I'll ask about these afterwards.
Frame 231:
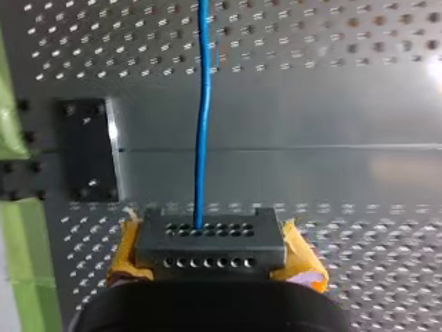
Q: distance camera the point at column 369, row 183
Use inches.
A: 14.4 inches
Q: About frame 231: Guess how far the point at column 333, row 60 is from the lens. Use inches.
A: 13.5 inches
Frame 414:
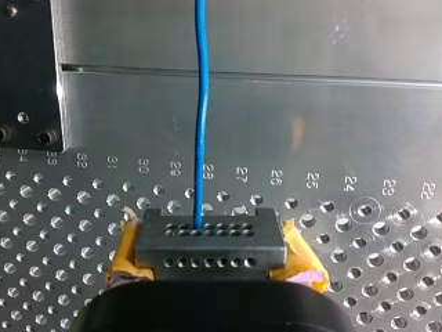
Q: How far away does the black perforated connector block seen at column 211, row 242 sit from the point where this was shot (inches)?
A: 4.4 inches
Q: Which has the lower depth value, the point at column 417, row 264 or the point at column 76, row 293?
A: the point at column 417, row 264
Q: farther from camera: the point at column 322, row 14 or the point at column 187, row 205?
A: the point at column 187, row 205
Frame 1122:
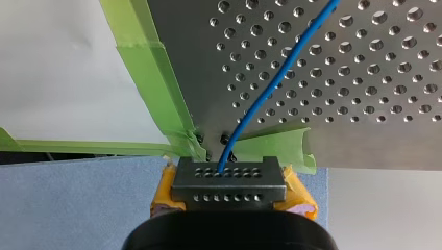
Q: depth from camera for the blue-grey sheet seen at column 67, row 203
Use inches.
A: 18.4 inches
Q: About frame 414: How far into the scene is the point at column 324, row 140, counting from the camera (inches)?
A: 9.0 inches
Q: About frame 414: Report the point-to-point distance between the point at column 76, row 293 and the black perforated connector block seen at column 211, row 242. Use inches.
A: 8.3 inches
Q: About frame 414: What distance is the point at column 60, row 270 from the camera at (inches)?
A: 11.1 inches
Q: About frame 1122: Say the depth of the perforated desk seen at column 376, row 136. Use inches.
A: 11.1 inches
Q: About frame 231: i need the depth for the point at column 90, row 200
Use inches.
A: 15.5 inches
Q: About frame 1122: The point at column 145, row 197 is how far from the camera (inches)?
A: 17.3 inches
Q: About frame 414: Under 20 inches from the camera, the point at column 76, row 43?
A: yes
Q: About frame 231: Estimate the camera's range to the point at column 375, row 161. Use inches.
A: 14.2 inches
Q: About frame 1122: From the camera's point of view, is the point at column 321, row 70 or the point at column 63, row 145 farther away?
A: the point at column 63, row 145
